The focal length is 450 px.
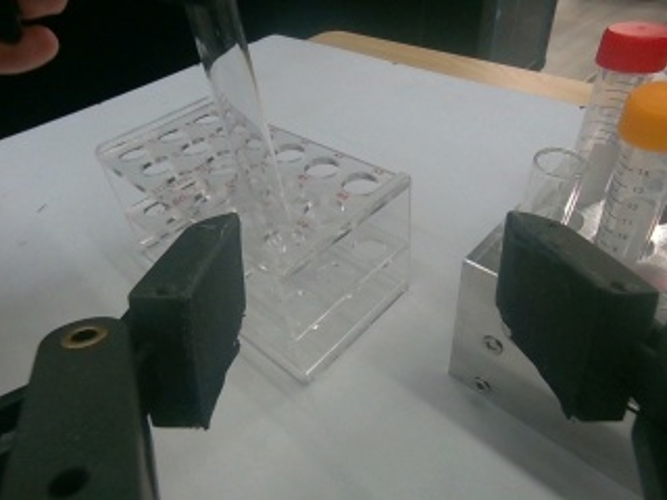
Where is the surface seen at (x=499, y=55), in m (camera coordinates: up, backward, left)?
(0.685, -1.576, -0.583)

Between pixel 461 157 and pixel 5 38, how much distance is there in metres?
0.28

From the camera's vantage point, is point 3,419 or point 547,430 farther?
point 547,430

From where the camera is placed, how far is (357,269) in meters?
0.21

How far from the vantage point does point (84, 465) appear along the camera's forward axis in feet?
0.15

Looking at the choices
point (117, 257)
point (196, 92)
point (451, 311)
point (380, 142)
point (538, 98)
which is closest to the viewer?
point (451, 311)

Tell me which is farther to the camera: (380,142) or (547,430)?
(380,142)

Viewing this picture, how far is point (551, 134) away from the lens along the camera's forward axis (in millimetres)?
355

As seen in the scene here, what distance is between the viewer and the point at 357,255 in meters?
0.22

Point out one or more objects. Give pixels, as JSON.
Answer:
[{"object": "clear acrylic rack", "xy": [315, 259]}]

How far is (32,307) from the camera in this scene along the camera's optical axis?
26.5 cm

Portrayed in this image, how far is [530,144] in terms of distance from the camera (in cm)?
34.8

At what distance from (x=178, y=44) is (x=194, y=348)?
85.7 centimetres

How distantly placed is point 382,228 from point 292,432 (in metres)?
0.10

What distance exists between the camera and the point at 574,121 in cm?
36.8

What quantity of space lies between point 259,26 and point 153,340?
3.566ft

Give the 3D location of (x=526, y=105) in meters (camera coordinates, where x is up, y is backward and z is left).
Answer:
(0.128, -0.396, -0.170)

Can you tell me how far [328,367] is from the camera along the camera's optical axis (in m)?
0.22
